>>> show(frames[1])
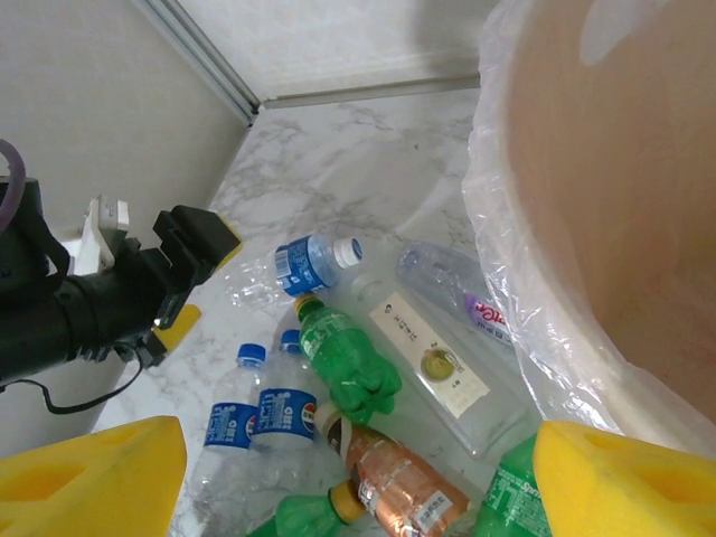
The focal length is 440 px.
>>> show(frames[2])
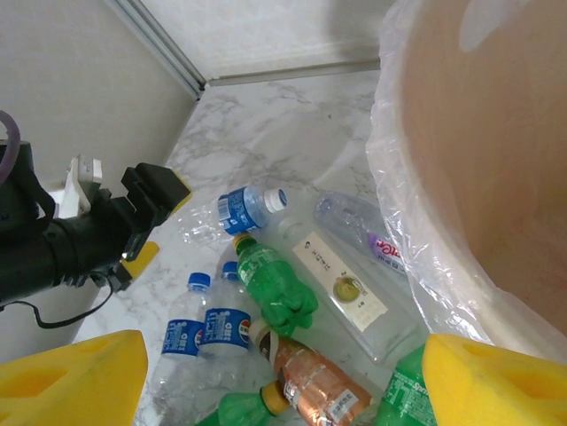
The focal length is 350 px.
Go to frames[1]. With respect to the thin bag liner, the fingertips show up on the left side of the frame.
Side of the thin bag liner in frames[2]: right.
